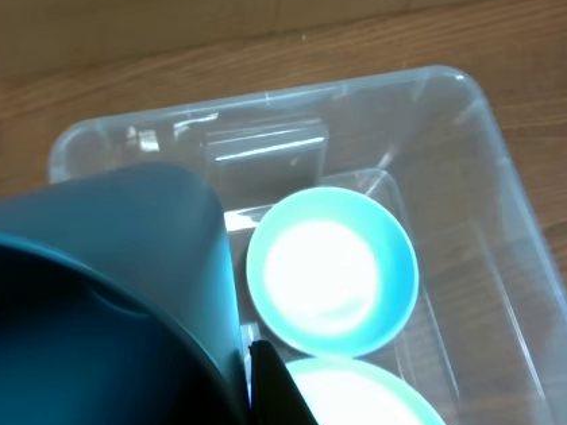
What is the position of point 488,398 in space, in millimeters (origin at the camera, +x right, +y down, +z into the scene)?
(159, 146, 360)

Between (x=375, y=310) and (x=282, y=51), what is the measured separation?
279 millimetres

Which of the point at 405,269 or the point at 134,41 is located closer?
the point at 405,269

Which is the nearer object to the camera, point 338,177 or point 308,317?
point 308,317

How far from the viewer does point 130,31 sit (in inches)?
15.75

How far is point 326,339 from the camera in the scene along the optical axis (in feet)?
1.017

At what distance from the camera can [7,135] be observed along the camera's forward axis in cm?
39.6

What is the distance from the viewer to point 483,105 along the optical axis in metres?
0.291

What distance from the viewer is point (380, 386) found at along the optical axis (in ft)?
1.083

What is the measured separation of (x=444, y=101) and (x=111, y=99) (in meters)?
0.303

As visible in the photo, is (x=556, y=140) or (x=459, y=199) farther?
(x=556, y=140)

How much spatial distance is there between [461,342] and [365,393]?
0.317 feet

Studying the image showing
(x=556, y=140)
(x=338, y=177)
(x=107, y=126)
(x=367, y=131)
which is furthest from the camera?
(x=556, y=140)

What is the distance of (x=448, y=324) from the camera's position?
376 mm

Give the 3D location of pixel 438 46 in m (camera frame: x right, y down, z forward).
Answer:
(0.161, -0.175, 0.470)

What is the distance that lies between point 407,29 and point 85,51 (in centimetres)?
33.3

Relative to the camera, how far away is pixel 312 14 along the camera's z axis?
17.57 inches

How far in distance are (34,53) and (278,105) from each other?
0.274m

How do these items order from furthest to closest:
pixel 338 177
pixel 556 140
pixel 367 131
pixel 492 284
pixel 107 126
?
pixel 556 140
pixel 338 177
pixel 367 131
pixel 492 284
pixel 107 126

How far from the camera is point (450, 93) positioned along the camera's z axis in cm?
29.6

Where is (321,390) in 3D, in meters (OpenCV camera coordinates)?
(0.028, 0.132, 0.332)

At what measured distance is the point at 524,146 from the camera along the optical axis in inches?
17.31

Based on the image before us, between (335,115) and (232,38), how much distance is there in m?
0.206
